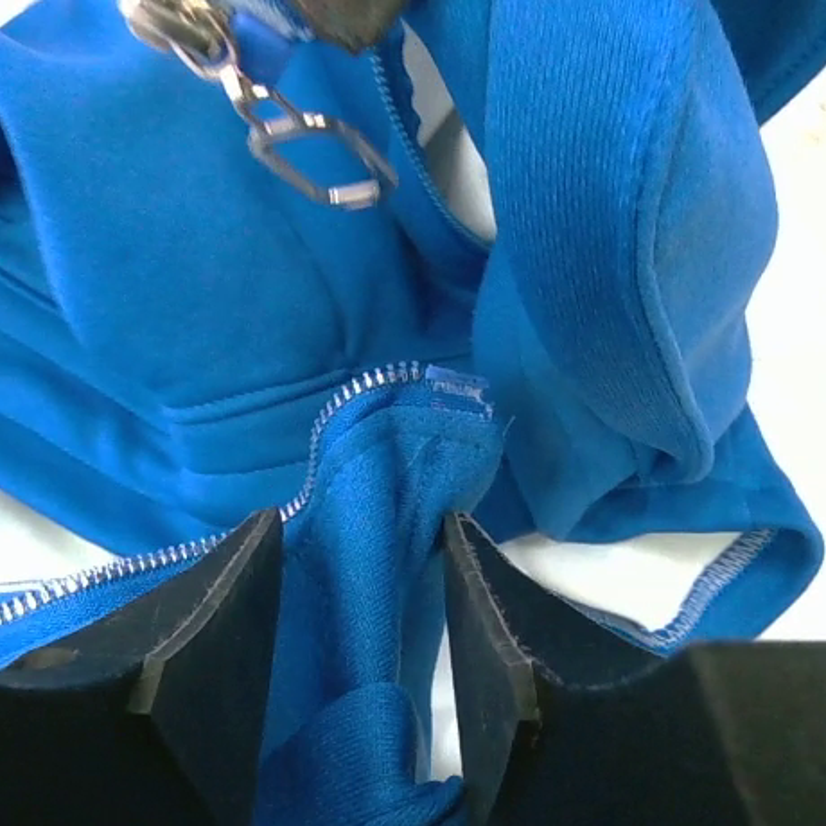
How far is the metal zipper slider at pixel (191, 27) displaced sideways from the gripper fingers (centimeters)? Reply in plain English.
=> In the left-right direction, the metal zipper slider at pixel (191, 27) is displaced from the claw by 1.8 centimetres to the left.
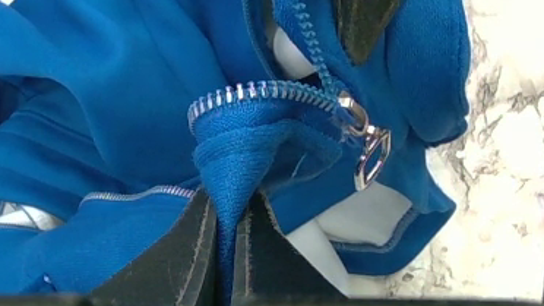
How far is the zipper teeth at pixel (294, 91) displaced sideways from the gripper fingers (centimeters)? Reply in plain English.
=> In the left-right direction, the zipper teeth at pixel (294, 91) is displaced from the claw by 1.5 centimetres to the right.
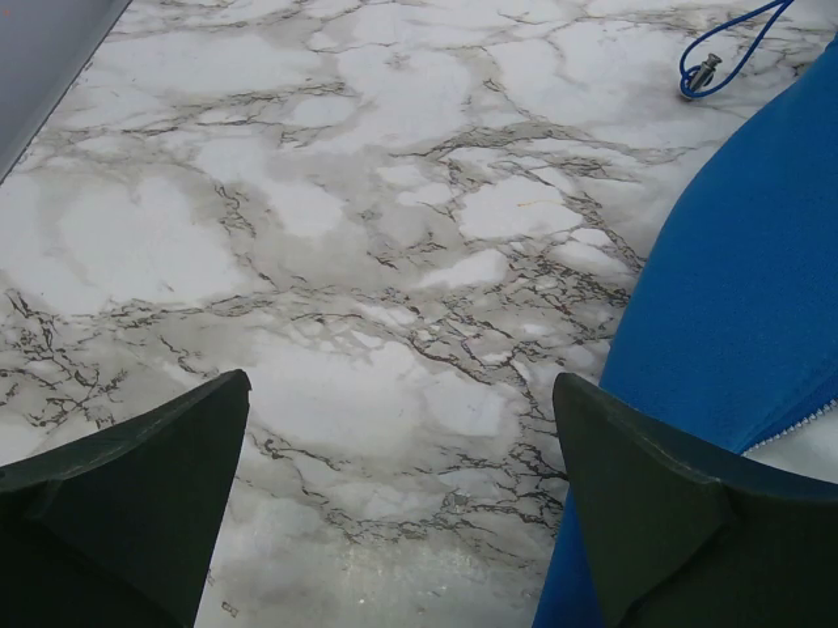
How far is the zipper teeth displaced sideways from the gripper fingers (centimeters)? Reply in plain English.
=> In the left-right direction, the zipper teeth is displaced from the claw by 13.2 centimetres to the right.
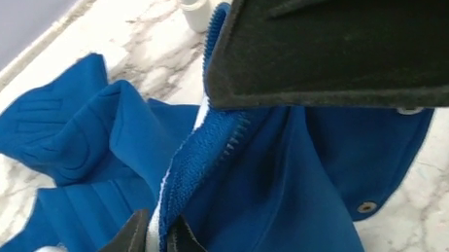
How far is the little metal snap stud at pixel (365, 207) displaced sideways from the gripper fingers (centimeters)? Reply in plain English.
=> In the left-right direction, the little metal snap stud at pixel (365, 207) is displaced from the claw by 14.7 centimetres to the right.
